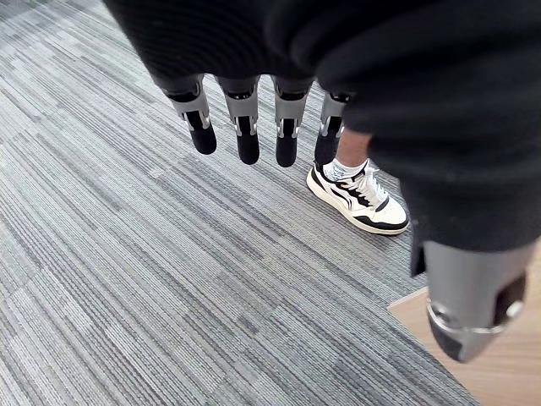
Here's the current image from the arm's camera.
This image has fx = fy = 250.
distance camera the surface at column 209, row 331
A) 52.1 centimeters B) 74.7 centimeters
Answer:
A) 52.1 centimeters
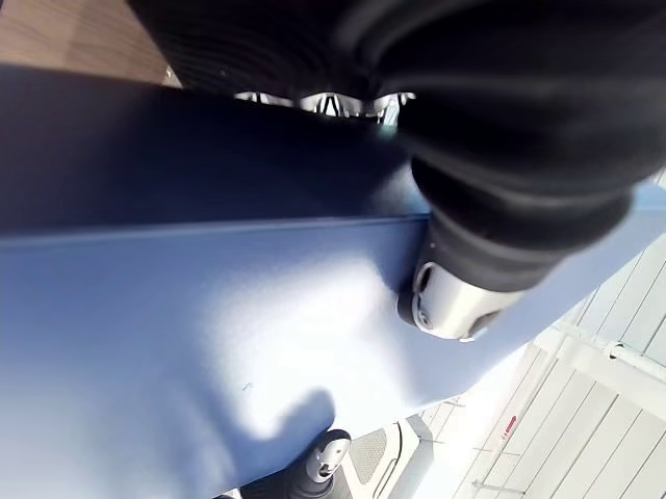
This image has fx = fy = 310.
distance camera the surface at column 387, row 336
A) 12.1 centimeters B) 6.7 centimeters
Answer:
A) 12.1 centimeters
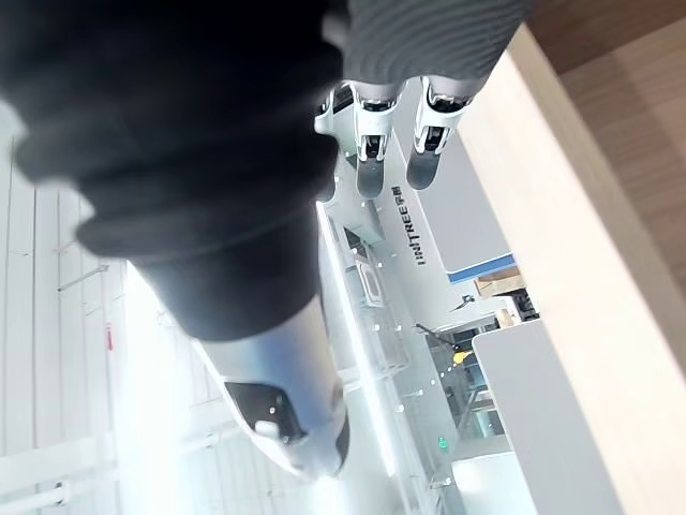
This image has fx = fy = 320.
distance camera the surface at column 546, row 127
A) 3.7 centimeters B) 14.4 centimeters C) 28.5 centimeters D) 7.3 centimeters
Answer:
B) 14.4 centimeters
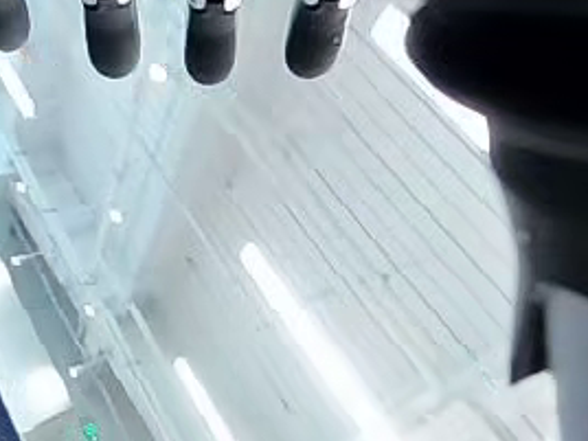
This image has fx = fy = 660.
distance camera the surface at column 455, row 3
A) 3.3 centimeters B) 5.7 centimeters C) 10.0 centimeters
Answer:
B) 5.7 centimeters
